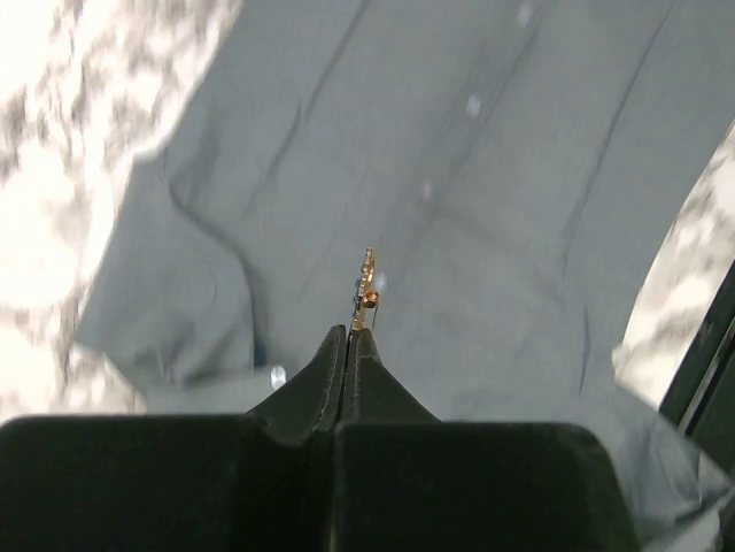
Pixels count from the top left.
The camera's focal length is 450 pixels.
| the point at (341, 199) depth value | 15 inches. |
| depth at the point at (160, 265) | 15 inches. |
| the point at (583, 215) depth value | 15 inches. |
| the point at (316, 248) depth value | 15 inches. |
